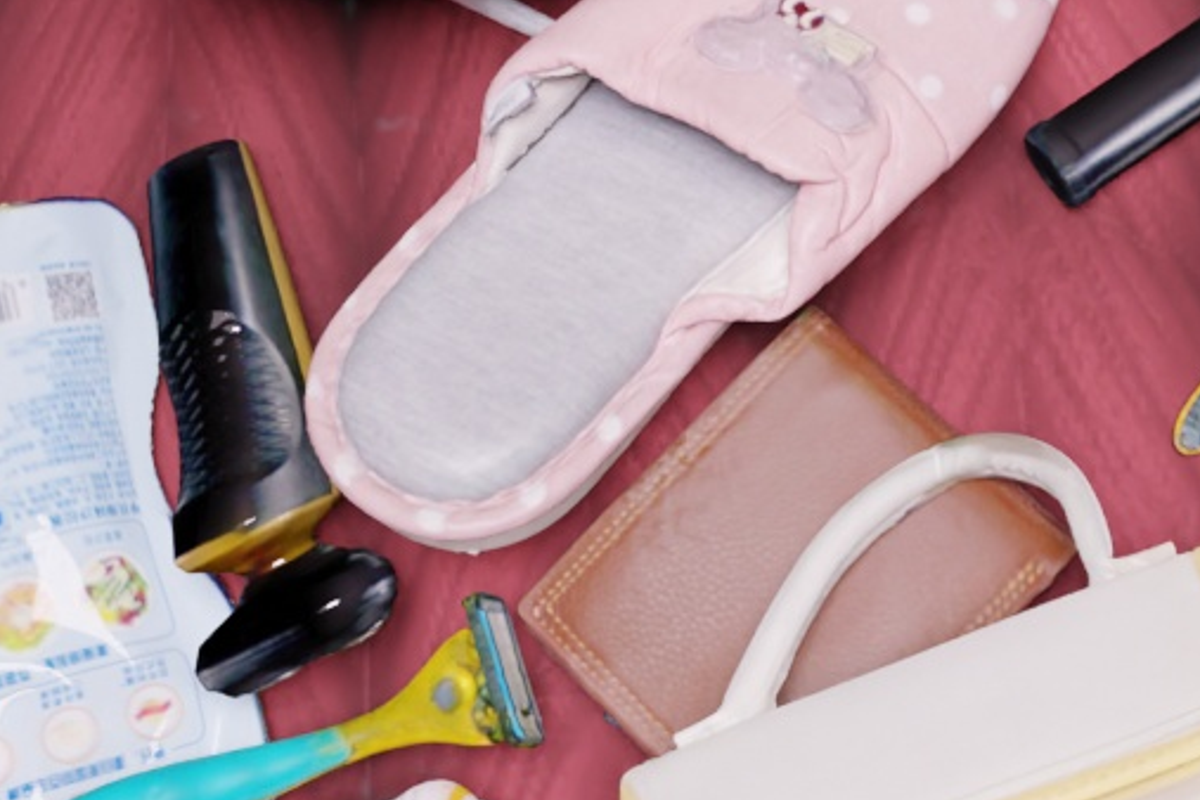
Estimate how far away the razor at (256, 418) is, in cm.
61.4
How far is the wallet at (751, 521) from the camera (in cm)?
58.7
